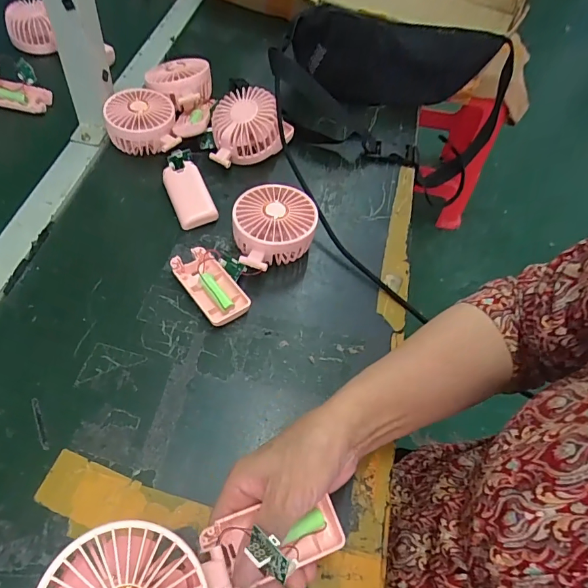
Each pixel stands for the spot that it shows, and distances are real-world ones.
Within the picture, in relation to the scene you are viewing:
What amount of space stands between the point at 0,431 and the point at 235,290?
0.247 meters

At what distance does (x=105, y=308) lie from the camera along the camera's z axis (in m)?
0.398

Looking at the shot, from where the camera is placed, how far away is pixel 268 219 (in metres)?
0.440

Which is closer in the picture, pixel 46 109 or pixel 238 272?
pixel 238 272

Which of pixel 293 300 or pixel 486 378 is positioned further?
pixel 293 300

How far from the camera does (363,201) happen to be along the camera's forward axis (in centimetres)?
53.9

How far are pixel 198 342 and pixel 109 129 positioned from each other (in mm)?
325

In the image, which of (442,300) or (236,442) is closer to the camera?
(236,442)

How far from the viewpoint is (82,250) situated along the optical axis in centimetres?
44.9

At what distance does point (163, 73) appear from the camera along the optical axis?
0.576m

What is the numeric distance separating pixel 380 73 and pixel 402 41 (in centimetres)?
5.1

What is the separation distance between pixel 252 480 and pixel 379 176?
1.438 ft

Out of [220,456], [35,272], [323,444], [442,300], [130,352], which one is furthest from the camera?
[442,300]

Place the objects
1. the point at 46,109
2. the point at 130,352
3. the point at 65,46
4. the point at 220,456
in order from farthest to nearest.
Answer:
the point at 46,109 > the point at 65,46 > the point at 130,352 > the point at 220,456

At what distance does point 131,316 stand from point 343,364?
0.212m

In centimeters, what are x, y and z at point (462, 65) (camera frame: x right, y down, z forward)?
(21.9, -30.0, 65.4)

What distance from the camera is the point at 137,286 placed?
424mm

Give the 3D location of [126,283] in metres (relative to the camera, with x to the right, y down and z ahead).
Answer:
(-0.178, -0.009, 0.423)

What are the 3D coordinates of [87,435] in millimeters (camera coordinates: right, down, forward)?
(-175, 120, 318)

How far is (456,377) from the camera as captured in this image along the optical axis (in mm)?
323

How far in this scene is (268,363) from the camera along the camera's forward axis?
1.261 feet

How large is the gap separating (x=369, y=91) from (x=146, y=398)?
51.9 centimetres

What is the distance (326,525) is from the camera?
27.0cm
